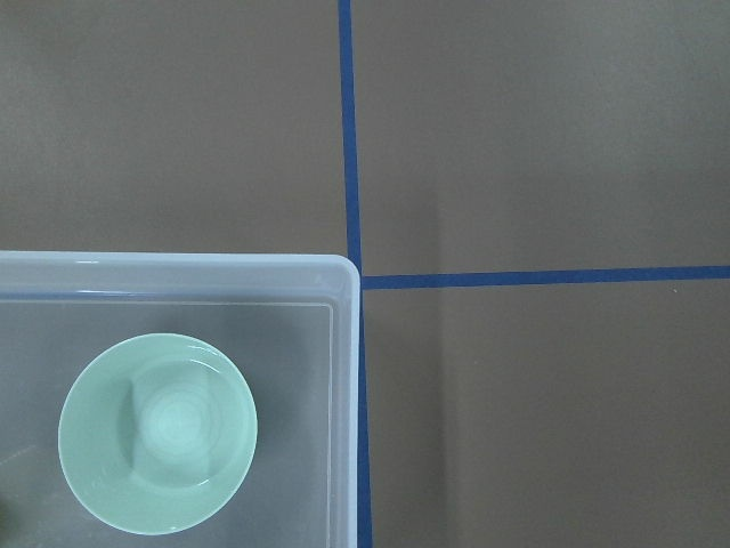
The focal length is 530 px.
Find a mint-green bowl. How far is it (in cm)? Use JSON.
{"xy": [157, 422], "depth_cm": 36.5}
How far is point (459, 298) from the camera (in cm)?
39.1
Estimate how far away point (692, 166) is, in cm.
41.9
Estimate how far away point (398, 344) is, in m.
0.38
